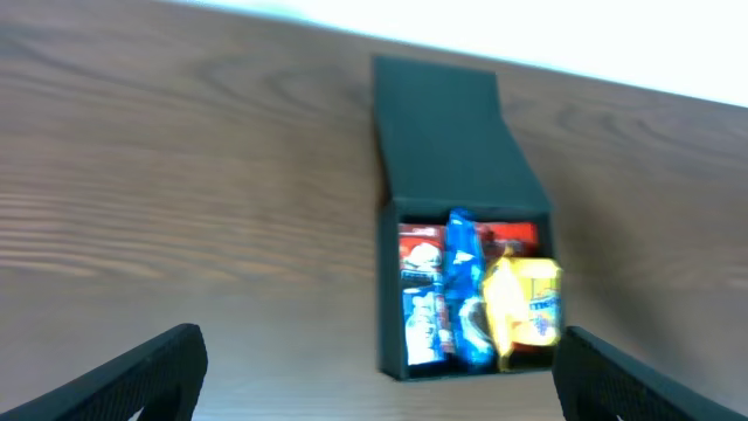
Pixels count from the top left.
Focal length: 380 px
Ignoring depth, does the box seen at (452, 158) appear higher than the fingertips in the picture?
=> yes
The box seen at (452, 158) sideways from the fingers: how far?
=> 93 mm right
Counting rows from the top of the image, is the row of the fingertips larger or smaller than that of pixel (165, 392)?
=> smaller
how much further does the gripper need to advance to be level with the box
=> 381 mm
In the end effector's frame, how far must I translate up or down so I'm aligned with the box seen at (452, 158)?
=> 76 mm down
